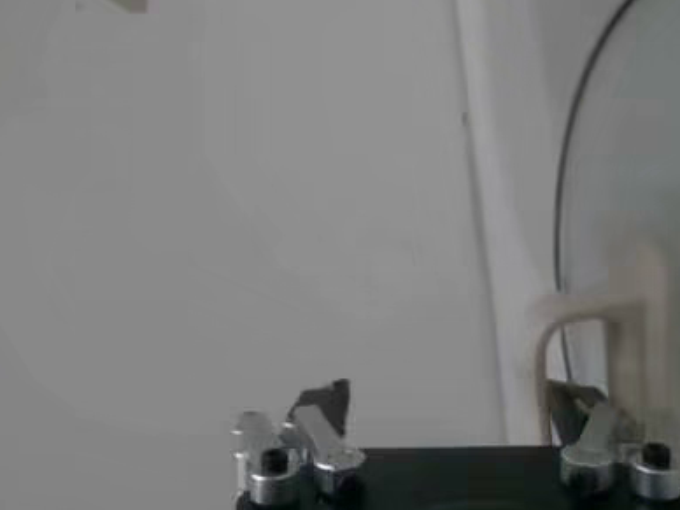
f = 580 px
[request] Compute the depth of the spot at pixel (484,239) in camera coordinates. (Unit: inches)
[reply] ~20.5 in
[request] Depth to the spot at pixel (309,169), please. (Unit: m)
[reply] ~0.524 m
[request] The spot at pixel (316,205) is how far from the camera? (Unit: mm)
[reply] ~528 mm
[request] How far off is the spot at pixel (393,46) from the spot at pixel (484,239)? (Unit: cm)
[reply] ~19.0 cm
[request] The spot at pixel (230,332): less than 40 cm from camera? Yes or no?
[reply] no
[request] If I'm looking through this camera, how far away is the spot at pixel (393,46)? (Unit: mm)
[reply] ~506 mm
